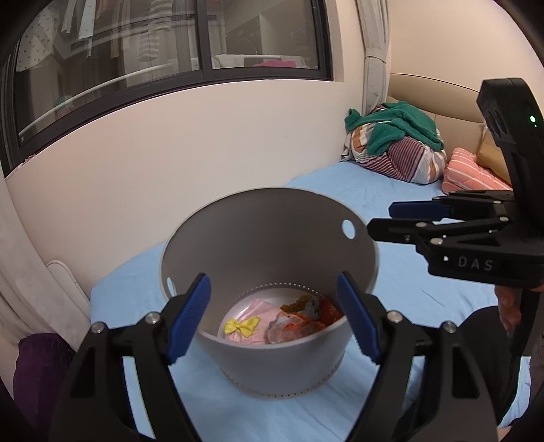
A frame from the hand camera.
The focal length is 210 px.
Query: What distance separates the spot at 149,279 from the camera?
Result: 0.540m
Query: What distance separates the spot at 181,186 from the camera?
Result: 0.677m
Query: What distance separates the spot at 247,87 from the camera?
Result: 0.672m
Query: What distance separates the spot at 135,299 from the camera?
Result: 0.475m
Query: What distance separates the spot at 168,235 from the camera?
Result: 0.712m
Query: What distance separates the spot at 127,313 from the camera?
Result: 0.432m
